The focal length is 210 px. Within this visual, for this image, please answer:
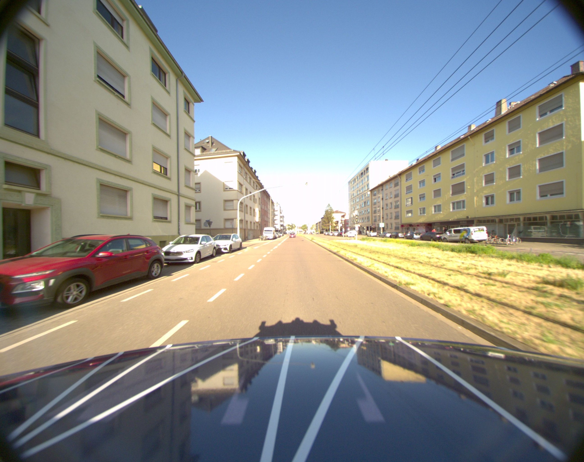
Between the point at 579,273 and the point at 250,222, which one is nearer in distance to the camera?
the point at 579,273

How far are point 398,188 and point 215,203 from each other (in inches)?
1706

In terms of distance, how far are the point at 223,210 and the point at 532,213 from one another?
128ft

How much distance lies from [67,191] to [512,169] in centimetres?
3917

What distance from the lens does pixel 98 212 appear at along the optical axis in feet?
31.4

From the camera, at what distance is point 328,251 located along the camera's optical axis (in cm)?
1579

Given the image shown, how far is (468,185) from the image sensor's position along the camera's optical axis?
30519 mm

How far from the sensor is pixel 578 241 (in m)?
18.7

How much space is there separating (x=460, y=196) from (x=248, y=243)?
33.5 metres

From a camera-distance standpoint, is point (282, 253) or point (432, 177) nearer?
point (282, 253)

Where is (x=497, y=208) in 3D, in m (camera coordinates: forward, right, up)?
(26.26, 26.14, 3.20)

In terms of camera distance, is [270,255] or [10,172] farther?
[270,255]

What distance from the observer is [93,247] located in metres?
5.41

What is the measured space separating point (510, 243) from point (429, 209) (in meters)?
20.1

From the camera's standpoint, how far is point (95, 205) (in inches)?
367

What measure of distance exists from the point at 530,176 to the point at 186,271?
34.5 meters

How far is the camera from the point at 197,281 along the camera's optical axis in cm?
726

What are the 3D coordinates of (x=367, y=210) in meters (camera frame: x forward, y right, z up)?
(72.09, 26.09, 8.08)

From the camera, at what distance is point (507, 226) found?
25333 millimetres

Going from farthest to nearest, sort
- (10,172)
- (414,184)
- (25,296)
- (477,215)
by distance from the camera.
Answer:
(414,184), (477,215), (10,172), (25,296)

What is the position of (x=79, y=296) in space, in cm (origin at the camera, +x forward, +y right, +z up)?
(463, -482, -143)

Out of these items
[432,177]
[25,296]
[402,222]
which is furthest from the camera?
[402,222]

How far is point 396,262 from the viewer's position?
973cm
